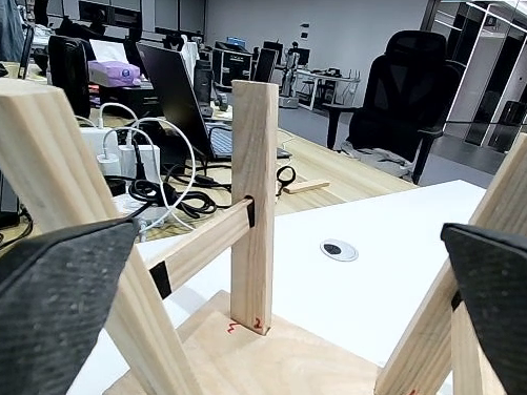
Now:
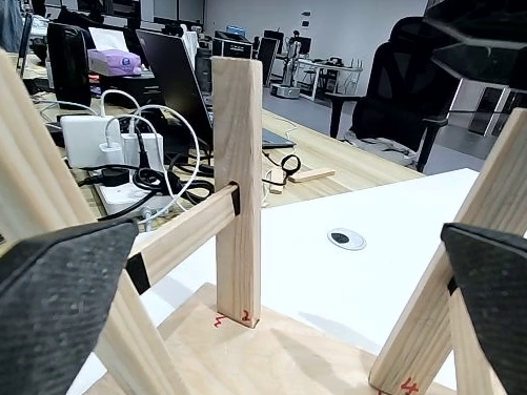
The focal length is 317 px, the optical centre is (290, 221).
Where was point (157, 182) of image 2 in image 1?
[152, 193]
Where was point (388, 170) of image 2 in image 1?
[383, 182]
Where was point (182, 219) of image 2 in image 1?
moved
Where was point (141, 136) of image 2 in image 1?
[138, 147]
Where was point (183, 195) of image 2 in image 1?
[178, 206]
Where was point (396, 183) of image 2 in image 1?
[390, 194]
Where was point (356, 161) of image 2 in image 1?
[351, 172]
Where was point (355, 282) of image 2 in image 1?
[347, 293]
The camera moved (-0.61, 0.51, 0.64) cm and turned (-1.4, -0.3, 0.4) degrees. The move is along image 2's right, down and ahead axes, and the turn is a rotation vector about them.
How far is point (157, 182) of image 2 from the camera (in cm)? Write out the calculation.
Match in image 1: (152, 193)
Lens distortion: small
Corrected for the turn = (152, 193) rotated by (1.4, 0.3, -0.4) degrees = (153, 186)
Shift in x = 153 - 157 = -4 px, too small to triangulate
Depth ≈ 48.3 cm
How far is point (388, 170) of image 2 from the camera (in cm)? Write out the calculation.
Match in image 1: (383, 182)
Lens distortion: small
Corrected for the turn = (383, 182) rotated by (1.4, 0.3, -0.4) degrees = (385, 173)
Shift in x = 385 - 388 = -3 px, too small to triangulate
Depth ≈ 86.5 cm
